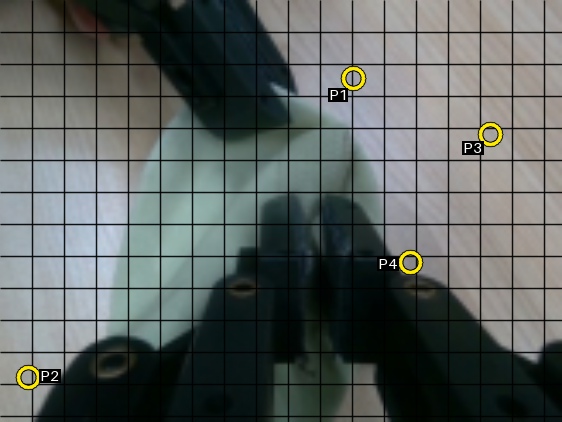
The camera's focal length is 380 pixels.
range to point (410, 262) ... 118 mm.
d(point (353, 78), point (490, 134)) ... 52 mm.
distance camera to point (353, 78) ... 139 mm.
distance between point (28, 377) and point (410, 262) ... 112 mm.
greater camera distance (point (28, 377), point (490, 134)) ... Point (490, 134).
